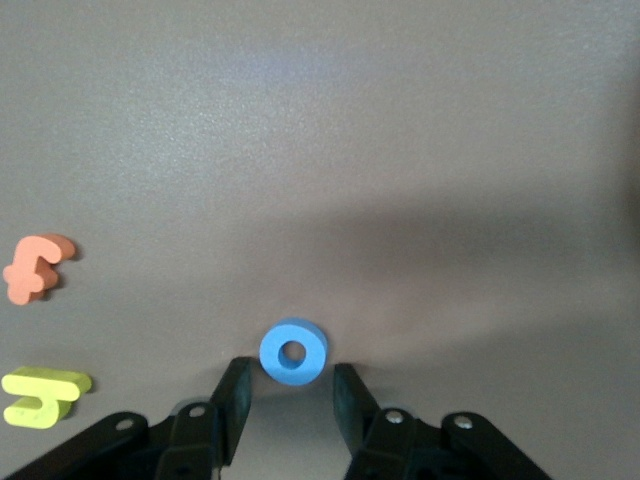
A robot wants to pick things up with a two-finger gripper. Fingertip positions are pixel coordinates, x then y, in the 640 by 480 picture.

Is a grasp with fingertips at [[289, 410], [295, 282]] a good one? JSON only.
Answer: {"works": true}

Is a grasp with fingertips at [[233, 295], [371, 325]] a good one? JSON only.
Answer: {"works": false, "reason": "slips"}

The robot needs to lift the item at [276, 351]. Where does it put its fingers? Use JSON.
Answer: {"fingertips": [[238, 327], [352, 370]]}

